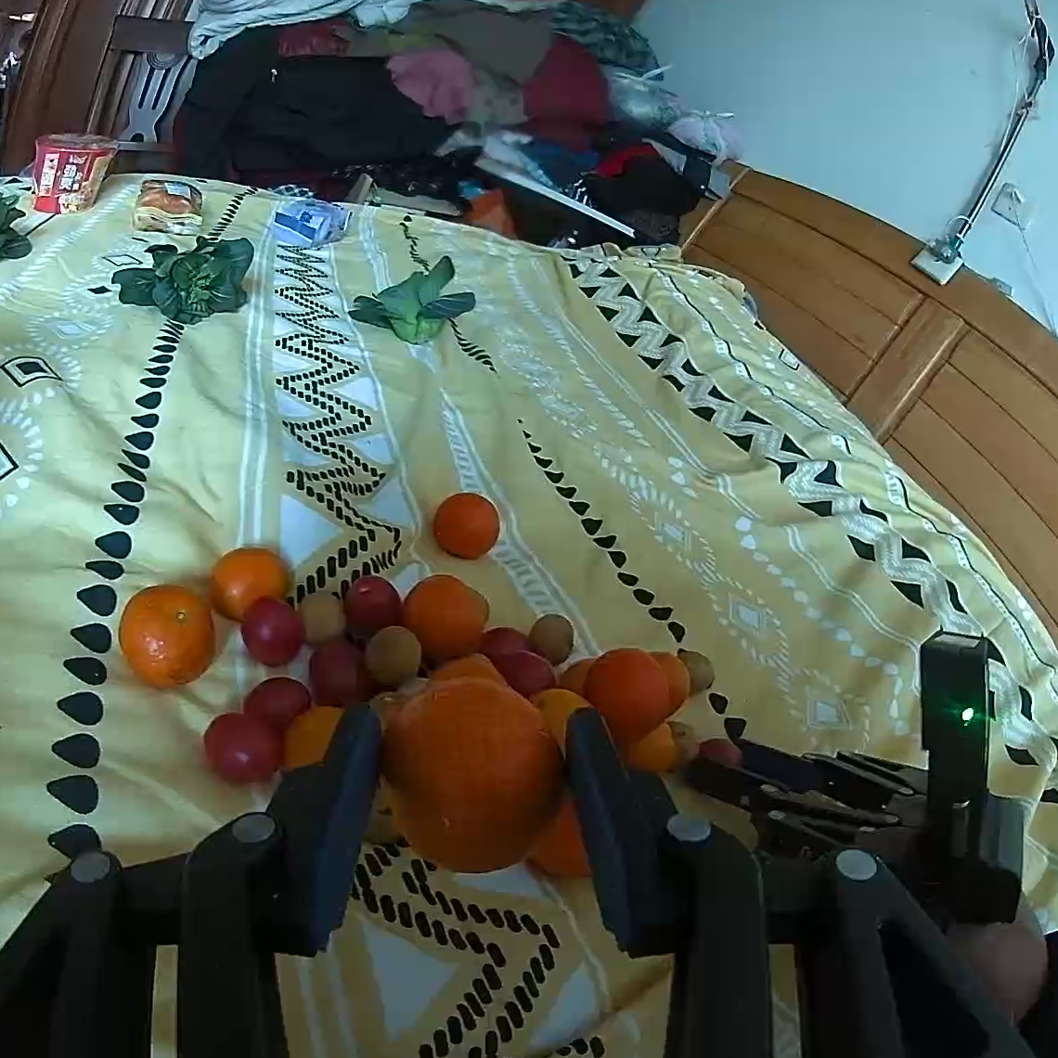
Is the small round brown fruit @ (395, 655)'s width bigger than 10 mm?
Yes.
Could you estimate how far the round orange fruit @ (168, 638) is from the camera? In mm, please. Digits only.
193
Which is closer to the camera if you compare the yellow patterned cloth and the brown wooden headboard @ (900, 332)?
yellow patterned cloth
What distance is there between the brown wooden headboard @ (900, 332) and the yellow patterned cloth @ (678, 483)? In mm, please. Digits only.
735
